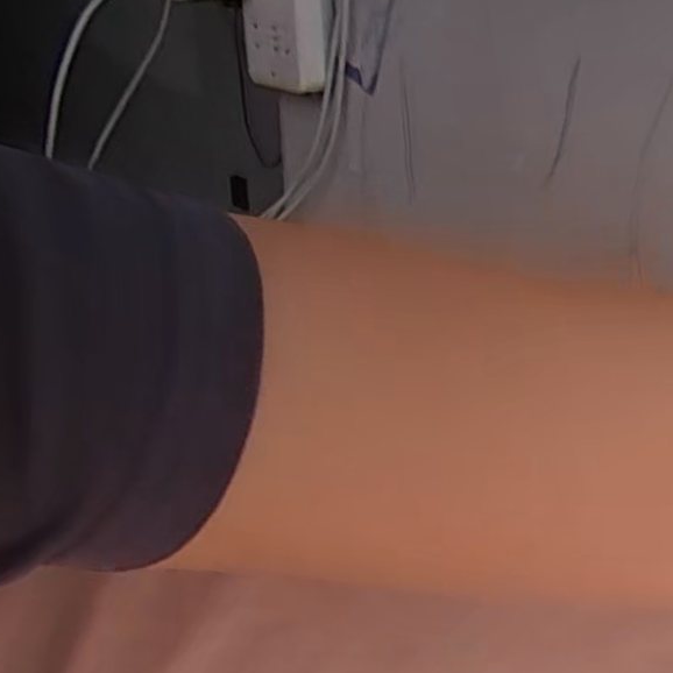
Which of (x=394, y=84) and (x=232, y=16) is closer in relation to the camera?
(x=394, y=84)

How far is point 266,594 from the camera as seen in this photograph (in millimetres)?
477

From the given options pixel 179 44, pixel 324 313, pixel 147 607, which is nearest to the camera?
pixel 324 313

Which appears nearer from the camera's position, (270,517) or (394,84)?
(270,517)

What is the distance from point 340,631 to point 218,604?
2.71 inches

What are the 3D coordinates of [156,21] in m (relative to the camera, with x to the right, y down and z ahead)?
(-0.121, -0.213, 0.601)

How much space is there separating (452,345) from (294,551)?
0.185ft

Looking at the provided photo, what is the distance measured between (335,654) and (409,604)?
4.9cm

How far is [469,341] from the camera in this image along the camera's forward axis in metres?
0.186

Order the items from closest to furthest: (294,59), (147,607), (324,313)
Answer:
(324,313) → (147,607) → (294,59)

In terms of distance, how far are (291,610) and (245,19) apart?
1.238ft

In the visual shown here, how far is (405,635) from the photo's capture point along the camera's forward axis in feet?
1.498

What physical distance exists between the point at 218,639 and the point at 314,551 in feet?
0.947

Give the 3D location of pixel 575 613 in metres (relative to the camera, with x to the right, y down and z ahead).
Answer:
(0.125, 0.145, 0.446)

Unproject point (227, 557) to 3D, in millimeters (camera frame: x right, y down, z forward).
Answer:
(-24, 48, 187)

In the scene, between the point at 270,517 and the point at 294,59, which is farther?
the point at 294,59

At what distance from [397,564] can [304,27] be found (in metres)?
0.417

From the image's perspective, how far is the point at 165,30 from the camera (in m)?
0.610

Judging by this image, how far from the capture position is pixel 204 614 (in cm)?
46.6

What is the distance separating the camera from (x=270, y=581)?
0.481 m

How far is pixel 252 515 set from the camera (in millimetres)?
180

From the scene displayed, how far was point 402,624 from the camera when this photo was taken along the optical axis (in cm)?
46.1

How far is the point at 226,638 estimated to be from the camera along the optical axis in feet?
1.480
